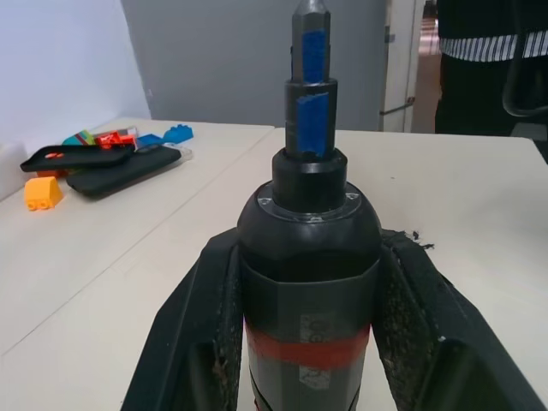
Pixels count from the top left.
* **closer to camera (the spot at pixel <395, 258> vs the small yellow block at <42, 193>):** spot at pixel <395, 258>
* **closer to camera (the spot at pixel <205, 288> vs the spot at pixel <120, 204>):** spot at pixel <205, 288>
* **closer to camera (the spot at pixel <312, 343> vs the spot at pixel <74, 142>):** spot at pixel <312, 343>
